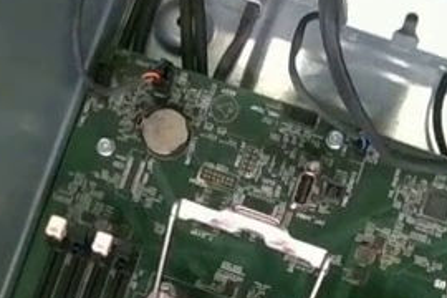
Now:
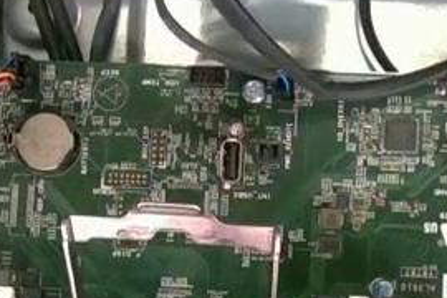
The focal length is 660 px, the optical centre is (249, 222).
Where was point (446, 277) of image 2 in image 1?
out of view
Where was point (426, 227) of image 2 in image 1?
[436, 283]
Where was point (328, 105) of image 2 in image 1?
[389, 167]
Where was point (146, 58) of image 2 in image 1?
[257, 88]
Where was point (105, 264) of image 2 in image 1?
[183, 238]
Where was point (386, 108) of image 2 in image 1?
[433, 182]
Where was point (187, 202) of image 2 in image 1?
[265, 212]
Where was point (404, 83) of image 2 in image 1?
out of view
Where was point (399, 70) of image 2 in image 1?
out of view
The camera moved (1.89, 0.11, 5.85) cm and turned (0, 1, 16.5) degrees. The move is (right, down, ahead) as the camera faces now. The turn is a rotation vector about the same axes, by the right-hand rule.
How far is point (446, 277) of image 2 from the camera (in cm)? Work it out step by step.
Same point in image 1: out of view, so can't triangulate
Estimated depth ≈ 22.4 cm
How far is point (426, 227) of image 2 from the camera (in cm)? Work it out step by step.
Same point in image 1: (436, 283)
Lens distortion: small
With the camera's turn undone = (436, 283) rotated by (0, -1, -16.5) degrees = (433, 229)
Disparity in x = 433 - 426 = 7 px, too small to triangulate
Estimated depth ≈ 22.6 cm
